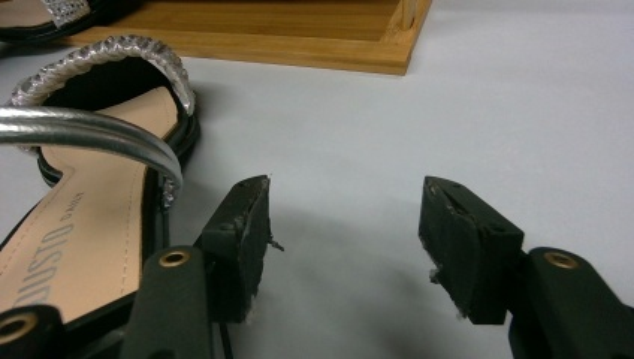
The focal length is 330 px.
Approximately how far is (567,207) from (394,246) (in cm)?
6.8

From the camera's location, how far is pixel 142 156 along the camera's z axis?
8.8cm

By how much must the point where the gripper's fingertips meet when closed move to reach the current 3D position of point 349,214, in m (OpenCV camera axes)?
(0.005, 0.006, 0.024)

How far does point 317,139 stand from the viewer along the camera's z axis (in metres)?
0.166

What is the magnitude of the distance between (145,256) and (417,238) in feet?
0.304

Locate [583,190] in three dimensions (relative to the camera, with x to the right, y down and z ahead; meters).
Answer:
(0.106, 0.004, 0.127)

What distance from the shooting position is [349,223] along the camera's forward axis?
0.437 ft

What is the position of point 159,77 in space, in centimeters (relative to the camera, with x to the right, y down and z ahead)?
(-9.2, -6.1, 19.0)

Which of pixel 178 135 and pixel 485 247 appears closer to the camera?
pixel 485 247

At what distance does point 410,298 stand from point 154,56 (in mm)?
165

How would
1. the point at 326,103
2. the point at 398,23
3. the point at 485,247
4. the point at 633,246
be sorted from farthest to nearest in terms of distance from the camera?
the point at 398,23 > the point at 326,103 > the point at 633,246 > the point at 485,247

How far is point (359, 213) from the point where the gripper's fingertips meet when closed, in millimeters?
26

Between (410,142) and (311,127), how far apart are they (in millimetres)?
51

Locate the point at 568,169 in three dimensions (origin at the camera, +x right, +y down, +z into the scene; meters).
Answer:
(0.105, -0.004, 0.134)

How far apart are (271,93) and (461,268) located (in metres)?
0.156

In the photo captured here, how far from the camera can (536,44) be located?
0.190 m

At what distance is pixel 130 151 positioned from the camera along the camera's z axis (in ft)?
0.280

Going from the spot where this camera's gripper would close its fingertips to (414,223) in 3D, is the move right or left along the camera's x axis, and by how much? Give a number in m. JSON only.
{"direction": "right", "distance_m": 0.030}

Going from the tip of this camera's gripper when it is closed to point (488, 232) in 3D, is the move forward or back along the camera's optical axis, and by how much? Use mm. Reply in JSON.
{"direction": "back", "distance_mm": 47}

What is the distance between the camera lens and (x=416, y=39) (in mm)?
205

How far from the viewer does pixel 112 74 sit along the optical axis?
17.8 centimetres

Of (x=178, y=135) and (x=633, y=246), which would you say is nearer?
(x=633, y=246)

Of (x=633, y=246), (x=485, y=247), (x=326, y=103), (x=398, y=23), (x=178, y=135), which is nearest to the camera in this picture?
(x=485, y=247)

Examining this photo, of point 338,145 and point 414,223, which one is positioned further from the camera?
point 338,145

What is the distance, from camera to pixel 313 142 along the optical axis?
0.165m

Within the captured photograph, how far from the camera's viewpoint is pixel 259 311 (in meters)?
0.116

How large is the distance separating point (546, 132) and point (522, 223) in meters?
0.054
